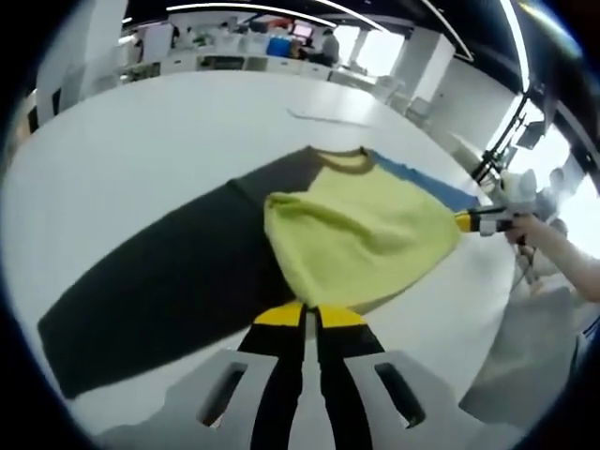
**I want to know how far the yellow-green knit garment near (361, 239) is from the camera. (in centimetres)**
19.1cm

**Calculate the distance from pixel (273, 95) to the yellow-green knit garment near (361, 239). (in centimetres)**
50.2cm

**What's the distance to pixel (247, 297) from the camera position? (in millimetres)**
143mm

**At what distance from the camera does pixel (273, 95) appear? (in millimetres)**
485mm

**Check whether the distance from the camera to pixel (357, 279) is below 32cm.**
Yes

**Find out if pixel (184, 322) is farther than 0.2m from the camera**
No

